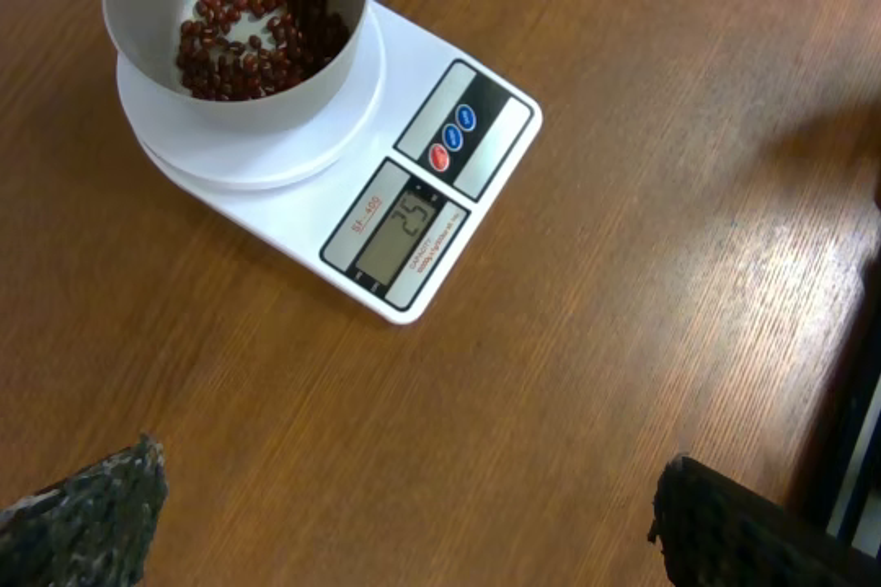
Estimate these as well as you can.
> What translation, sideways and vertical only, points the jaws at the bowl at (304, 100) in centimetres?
5.3 to the left; 4.5 up
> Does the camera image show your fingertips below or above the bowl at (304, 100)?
below
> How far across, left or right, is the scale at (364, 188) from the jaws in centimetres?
2.9 to the left
